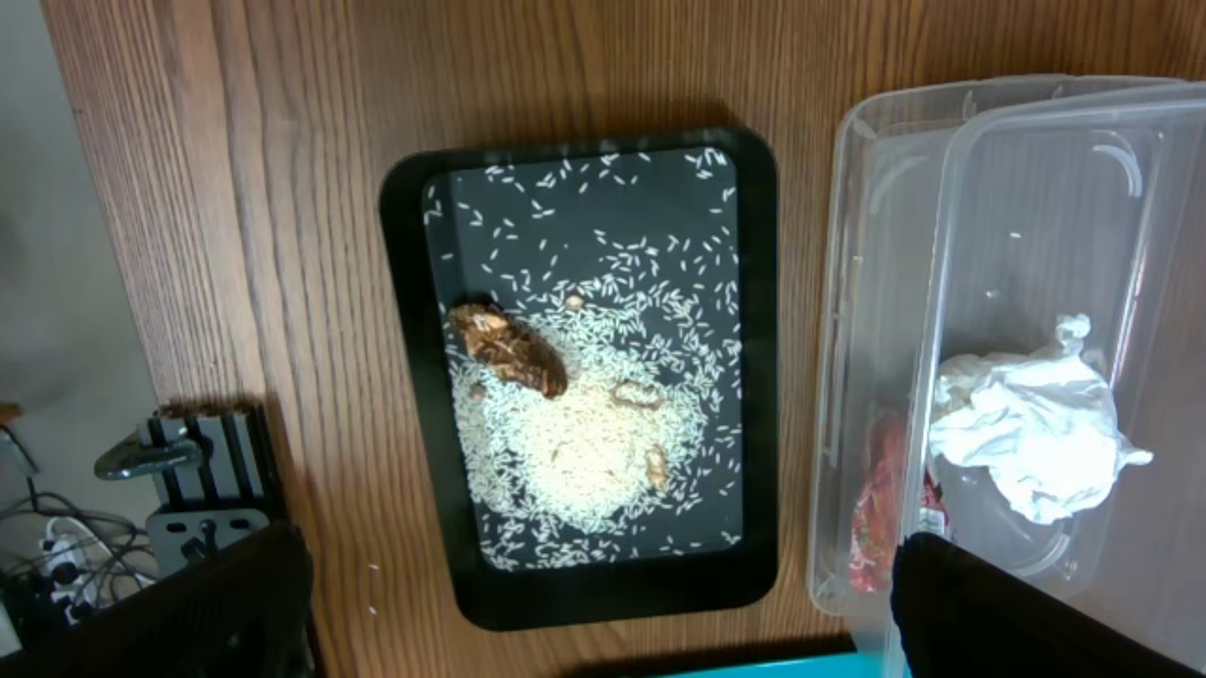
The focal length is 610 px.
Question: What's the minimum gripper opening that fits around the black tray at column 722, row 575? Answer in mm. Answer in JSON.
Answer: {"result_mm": 205}

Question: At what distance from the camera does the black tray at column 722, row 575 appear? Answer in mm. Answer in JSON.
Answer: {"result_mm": 395}

